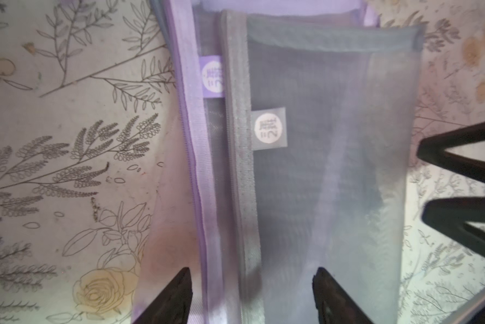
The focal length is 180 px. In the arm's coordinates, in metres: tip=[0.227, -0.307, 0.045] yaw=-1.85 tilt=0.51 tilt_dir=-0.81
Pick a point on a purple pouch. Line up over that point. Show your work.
Purple pouch: at (189, 128)
Going straight down, the gripper lands at: (249, 259)
Error right in the image ≈ -0.032 m
Error up in the image ≈ 0.072 m
Image right, in the arm's axes = (cos(yaw), sin(yaw)) = (cos(-1.85), sin(-1.85)) = (-0.276, -0.961)
Image up, in the arm's axes = (-sin(yaw), cos(yaw)) = (0.961, -0.276)
Move = error right × image right + error up × image up = -0.032 × (-0.276, -0.961) + 0.072 × (0.961, -0.276) = (0.078, 0.011) m
Goal = tip + move = (0.227, -0.307) + (0.078, 0.011) = (0.305, -0.296) m
Distance to move = √(0.078² + 0.011²) = 0.079 m
Lined up before moving (within 0.02 m)? 0.079 ≥ 0.02, so no
